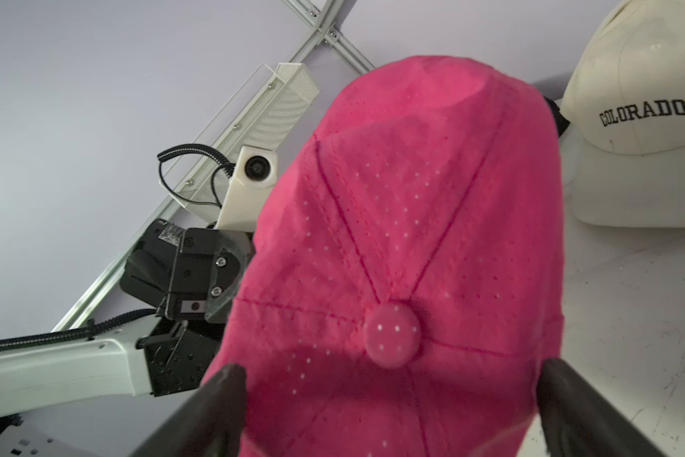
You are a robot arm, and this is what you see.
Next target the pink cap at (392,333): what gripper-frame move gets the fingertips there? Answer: 0.0 centimeters right; 1.9 centimeters up; 0.2 centimeters back.
